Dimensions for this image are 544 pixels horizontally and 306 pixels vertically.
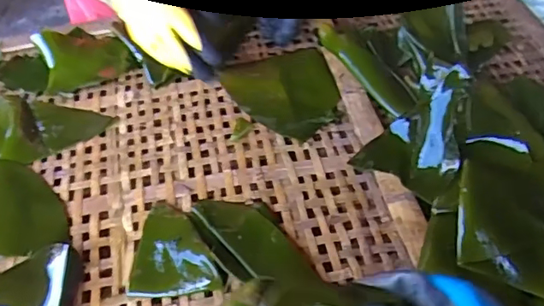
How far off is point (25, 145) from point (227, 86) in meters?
0.276

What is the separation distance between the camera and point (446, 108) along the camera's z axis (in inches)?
25.63

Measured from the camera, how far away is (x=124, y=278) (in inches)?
22.81

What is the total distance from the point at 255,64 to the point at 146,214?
11.12 inches

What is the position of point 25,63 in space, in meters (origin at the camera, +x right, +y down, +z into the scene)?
(-0.381, -0.138, 0.853)

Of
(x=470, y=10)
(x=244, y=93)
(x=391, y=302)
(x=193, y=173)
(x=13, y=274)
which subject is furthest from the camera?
(x=470, y=10)

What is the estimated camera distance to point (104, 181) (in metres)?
0.669

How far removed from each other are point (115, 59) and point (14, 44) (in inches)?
8.43

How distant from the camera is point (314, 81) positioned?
75.7 cm

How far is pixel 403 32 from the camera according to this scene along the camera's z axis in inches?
29.72

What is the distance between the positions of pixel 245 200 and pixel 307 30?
0.346 meters

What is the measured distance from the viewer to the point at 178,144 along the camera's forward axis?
0.700 metres

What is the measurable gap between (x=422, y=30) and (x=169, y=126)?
0.366m

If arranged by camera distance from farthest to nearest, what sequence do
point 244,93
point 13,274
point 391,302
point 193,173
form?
1. point 244,93
2. point 193,173
3. point 13,274
4. point 391,302

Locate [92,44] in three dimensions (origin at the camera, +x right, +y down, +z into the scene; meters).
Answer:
(-0.277, -0.167, 0.853)

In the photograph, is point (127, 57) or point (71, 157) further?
point (127, 57)

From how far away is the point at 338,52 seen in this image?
30.71 inches

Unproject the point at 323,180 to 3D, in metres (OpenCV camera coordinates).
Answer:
(0.062, 0.033, 0.658)

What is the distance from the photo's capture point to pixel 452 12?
0.759m

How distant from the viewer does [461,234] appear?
0.547 m

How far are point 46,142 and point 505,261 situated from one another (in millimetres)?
565

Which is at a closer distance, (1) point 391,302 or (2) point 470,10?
(1) point 391,302

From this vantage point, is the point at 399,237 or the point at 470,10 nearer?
the point at 399,237
